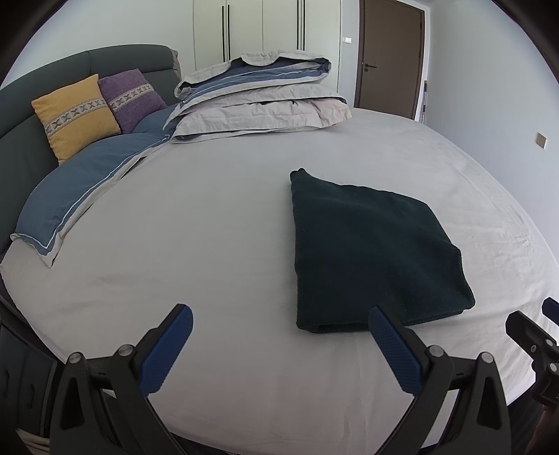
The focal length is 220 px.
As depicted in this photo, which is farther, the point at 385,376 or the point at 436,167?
the point at 436,167

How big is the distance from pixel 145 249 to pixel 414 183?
58.2cm

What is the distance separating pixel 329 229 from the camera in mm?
258

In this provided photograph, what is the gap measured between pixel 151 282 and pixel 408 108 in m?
3.109

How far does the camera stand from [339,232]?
255 millimetres

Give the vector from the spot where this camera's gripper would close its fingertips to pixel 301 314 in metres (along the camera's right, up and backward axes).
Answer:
(0.021, -0.032, -0.060)

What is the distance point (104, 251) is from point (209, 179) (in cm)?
27.5

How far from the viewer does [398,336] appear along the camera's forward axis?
75 mm

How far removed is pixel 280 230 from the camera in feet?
1.034

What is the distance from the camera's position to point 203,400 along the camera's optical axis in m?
0.151

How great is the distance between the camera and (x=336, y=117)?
0.646 m

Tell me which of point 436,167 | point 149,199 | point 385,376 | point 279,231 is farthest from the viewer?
point 436,167

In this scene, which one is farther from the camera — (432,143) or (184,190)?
(432,143)

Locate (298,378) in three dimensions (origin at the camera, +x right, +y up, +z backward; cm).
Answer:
(1.8, -12.7, -17.0)

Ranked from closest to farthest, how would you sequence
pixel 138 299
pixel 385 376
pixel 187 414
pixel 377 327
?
pixel 377 327, pixel 187 414, pixel 385 376, pixel 138 299

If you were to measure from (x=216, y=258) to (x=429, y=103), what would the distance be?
2969 mm

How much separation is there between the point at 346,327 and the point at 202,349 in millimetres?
148

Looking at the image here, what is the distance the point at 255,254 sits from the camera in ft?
0.931

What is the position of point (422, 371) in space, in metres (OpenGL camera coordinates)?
(0.051, -0.046, -0.054)

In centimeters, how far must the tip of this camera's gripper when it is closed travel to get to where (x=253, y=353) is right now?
9.9

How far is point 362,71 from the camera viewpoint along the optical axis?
1.858 m

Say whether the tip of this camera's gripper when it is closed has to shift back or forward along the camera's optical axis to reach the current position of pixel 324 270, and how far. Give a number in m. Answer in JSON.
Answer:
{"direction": "forward", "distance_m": 0.088}

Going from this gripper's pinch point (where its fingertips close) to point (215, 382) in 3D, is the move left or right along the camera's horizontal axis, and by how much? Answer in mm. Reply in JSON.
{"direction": "left", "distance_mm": 60}

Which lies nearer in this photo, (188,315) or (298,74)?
(188,315)

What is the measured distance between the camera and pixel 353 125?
31.40 inches

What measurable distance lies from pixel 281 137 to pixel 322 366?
64.9 cm

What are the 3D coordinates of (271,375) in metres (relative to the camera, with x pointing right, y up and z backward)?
(-0.007, -0.124, -0.174)
